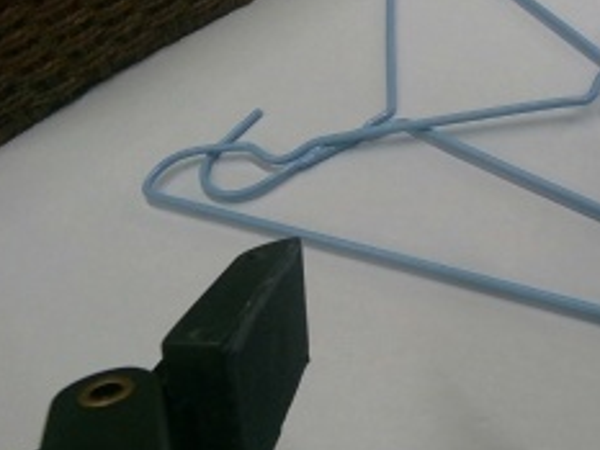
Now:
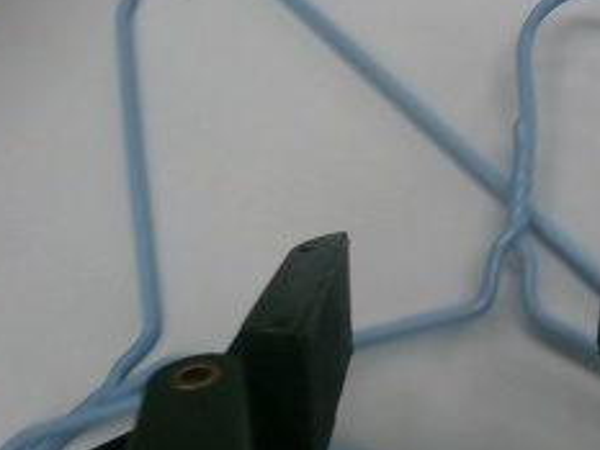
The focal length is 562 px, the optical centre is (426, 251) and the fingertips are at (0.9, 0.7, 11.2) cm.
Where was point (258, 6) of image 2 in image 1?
out of view
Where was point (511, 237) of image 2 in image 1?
out of view
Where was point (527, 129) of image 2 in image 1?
out of view
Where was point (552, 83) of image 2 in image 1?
out of view
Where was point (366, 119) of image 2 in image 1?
[530, 29]
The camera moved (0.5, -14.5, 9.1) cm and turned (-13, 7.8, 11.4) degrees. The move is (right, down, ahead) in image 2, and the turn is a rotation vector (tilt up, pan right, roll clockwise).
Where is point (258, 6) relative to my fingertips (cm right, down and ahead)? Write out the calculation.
Match in image 1: out of view, so can't triangulate
Estimated depth: about 19.8 cm
Right of the camera = (x - centre x) * depth / focal length = (258 - 426) * 19.8 / 562 = -5.9 cm
Down from the camera = (y - centre y) * depth / focal length = (6 - 251) * 19.8 / 562 = -8.6 cm
From the fingertips = (right, down, depth) - fingertips = (-5.9, -8.6, 19.8) - (0.9, 0.7, 11.2) = (-6.8, -9.3, 8.6) cm
Between the fingers? no
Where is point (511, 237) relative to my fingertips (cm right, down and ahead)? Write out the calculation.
Match in image 1: out of view, so can't triangulate
Estimated depth: about 15.2 cm
Right of the camera = (x - centre x) * depth / focal length = (511 - 426) * 15.2 / 562 = 2.3 cm
Down from the camera = (y - centre y) * depth / focal length = (237 - 251) * 15.2 / 562 = -0.4 cm
From the fingertips = (right, down, depth) - fingertips = (2.3, -0.4, 15.2) - (0.9, 0.7, 11.2) = (1.4, -1.1, 4.0) cm
Between the fingers? no
